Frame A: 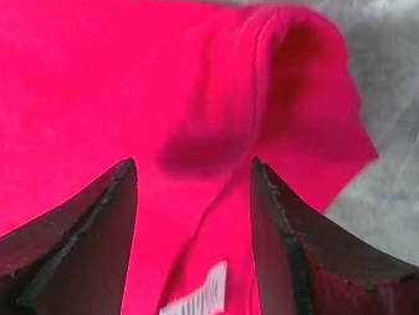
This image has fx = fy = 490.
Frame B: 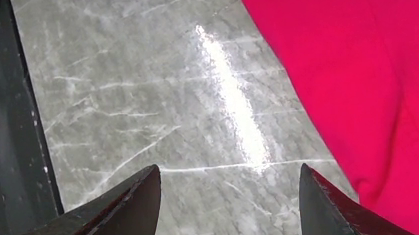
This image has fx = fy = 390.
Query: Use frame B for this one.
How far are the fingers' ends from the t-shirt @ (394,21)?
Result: 19.5 centimetres.
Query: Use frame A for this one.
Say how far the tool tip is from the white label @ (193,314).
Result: 6.8 centimetres.
